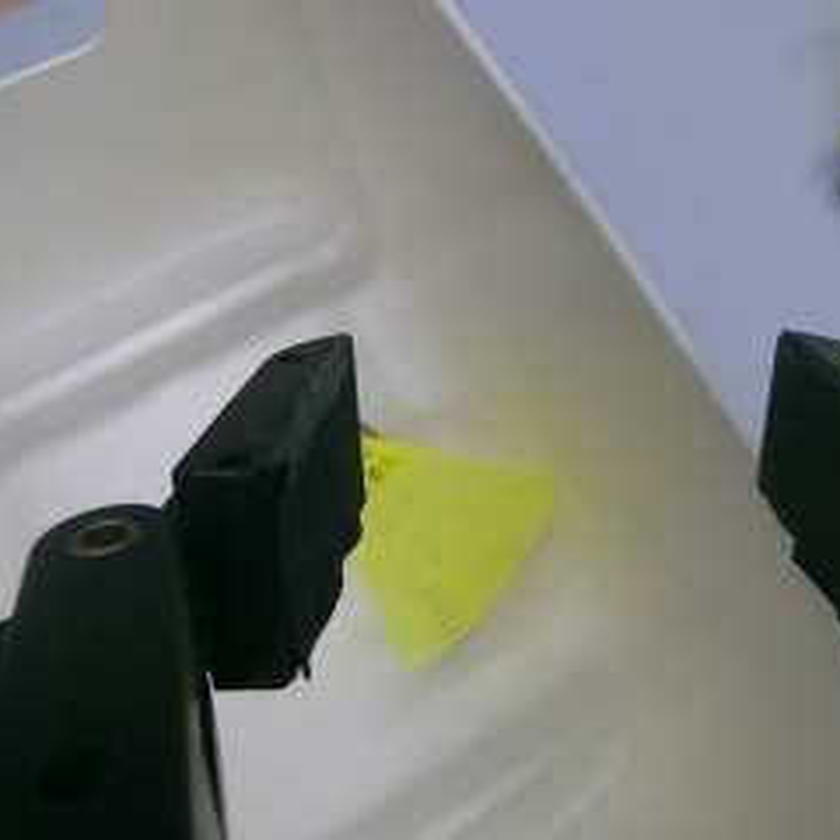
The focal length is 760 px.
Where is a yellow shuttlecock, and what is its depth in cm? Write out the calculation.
Location: (460, 540)
Edge pixels: (414, 662), (461, 457)
Size in pixels = √((461 - 414)² + (662 - 457)²) = 210 px
Physical size ≈ 6.0 cm
Depth = focal length · physical size / size in pixels = 760 · 6.0 / 210 = 21.7 cm
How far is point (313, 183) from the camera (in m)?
0.278
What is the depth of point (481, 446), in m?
0.260
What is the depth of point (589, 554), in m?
0.253
